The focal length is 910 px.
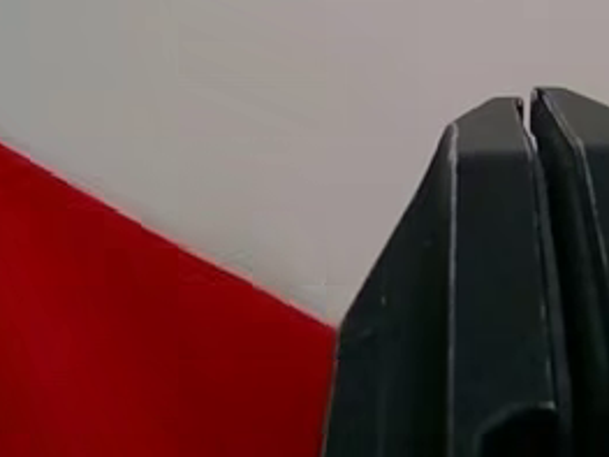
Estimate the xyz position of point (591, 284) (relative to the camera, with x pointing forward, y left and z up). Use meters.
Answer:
(0.063, -0.020, -0.004)

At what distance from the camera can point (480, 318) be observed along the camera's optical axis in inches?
2.42

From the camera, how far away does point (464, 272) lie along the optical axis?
6.4cm

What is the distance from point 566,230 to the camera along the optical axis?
0.07 metres

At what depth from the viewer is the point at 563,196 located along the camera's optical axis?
0.232 feet

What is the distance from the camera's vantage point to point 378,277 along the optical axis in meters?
0.07

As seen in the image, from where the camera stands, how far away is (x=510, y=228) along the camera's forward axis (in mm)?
67

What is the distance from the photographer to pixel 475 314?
0.06 metres

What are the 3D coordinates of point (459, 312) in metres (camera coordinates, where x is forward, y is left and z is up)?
(0.062, -0.010, -0.006)

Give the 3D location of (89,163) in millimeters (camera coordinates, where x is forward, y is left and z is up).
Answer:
(159, 35, 11)

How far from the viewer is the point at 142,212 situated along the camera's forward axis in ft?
0.49

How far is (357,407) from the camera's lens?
0.199 feet
